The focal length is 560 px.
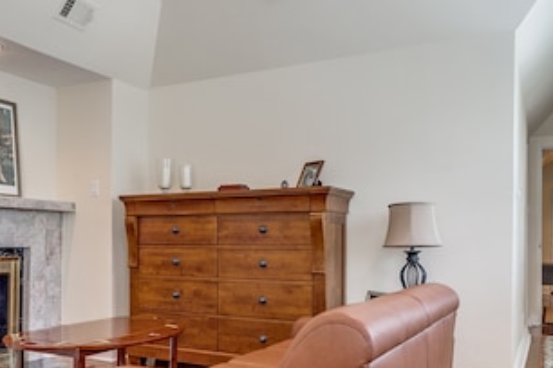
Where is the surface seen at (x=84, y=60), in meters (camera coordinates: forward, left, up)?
(4.13, 1.44, 0.91)

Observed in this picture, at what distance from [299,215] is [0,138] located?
2.33 m

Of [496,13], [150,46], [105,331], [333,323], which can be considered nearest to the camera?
[333,323]

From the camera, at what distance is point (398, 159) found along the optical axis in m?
4.02

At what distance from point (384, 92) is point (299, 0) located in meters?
0.86

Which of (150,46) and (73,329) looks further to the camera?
(150,46)

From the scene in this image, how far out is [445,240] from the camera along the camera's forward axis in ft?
12.6

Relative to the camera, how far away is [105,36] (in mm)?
4091

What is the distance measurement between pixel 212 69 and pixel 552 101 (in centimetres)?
374

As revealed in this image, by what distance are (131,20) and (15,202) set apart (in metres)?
1.57

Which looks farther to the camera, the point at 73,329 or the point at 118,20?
the point at 118,20

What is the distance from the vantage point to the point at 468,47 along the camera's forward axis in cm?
390

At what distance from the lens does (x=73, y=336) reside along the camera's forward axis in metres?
2.66

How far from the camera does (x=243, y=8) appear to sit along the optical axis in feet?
13.3

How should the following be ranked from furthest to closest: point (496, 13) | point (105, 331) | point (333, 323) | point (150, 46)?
point (150, 46)
point (496, 13)
point (105, 331)
point (333, 323)

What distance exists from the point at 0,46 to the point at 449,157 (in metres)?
3.10

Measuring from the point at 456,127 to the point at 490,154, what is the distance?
0.28m

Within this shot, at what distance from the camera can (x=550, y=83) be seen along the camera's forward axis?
546cm

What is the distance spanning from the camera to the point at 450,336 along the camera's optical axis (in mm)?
2804

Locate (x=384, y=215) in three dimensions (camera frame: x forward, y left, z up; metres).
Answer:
(4.02, -0.74, -0.24)

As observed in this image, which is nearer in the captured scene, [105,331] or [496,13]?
[105,331]

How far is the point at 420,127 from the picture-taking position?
3983 millimetres

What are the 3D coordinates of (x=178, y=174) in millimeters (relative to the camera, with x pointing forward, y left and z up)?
(4600, 830, 72)
